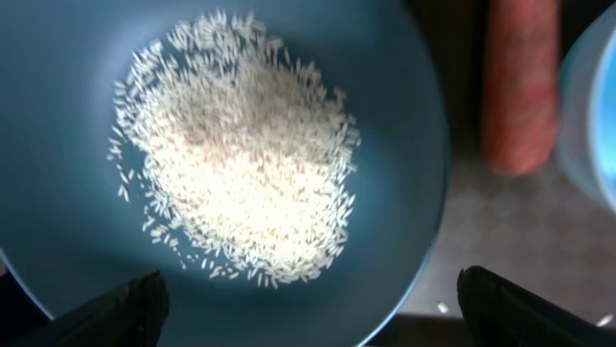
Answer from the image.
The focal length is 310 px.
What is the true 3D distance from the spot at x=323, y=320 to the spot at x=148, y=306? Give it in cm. Just about 8.4 centimetres.
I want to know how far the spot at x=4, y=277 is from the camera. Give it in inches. Looks like 7.7 inches.
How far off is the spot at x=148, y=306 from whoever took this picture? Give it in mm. Somewhere near 85 millimetres.
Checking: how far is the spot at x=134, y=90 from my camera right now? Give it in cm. Maybe 16.6 centimetres.
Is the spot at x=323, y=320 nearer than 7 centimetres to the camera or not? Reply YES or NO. NO
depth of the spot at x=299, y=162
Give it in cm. I'd say 15.9 centimetres.
